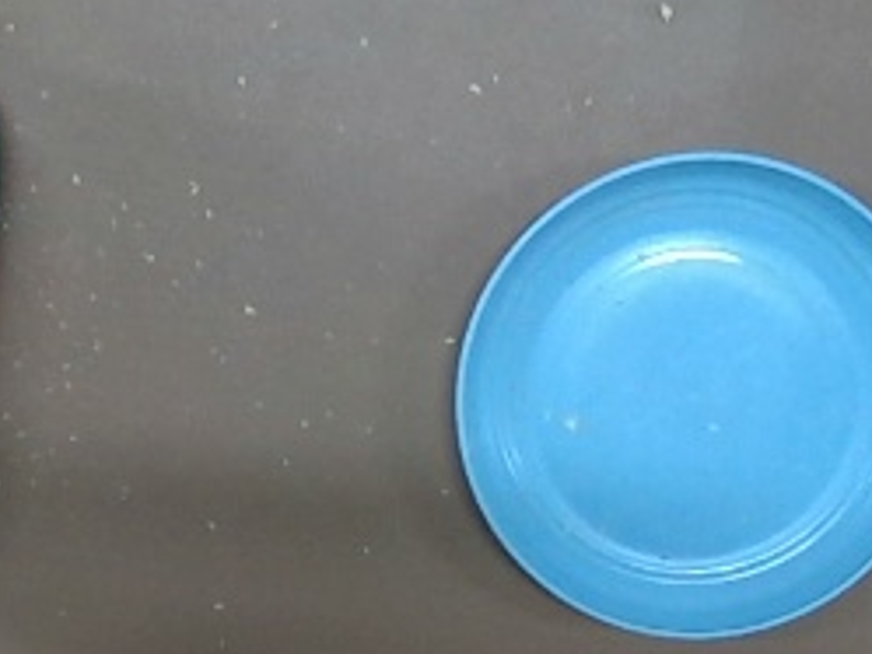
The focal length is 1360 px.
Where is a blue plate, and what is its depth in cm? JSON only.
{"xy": [705, 361], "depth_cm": 56.2}
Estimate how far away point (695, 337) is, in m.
0.560
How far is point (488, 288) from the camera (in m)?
0.541
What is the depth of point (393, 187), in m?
0.555
